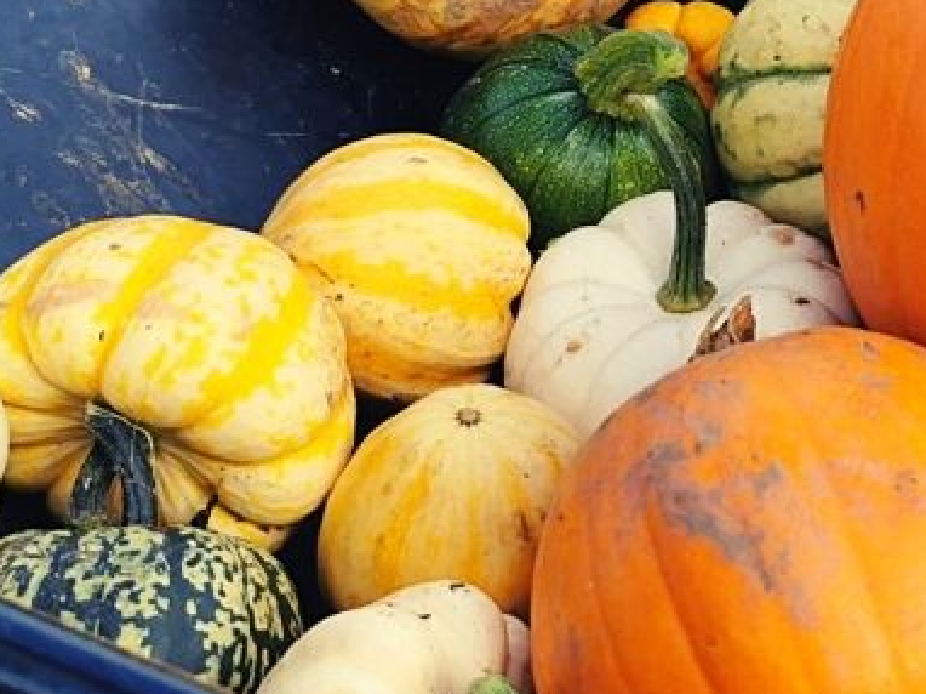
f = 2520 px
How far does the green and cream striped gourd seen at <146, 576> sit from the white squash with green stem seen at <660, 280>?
22 centimeters.
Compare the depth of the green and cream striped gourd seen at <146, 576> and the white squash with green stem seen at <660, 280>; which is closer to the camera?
The green and cream striped gourd.
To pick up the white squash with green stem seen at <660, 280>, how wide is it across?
10 centimeters.
